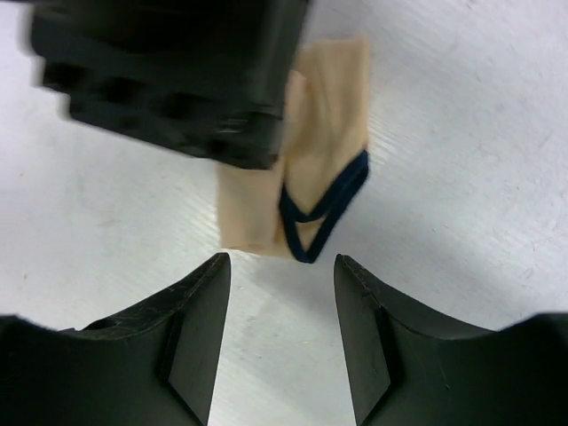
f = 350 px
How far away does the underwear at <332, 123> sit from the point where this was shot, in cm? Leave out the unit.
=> 17.7
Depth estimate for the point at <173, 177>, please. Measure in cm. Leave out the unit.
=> 20.5
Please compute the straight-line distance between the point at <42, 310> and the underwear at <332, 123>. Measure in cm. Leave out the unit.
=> 22.1
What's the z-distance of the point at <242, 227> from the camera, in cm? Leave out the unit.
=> 19.0
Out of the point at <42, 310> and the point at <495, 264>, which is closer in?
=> point at <495, 264>
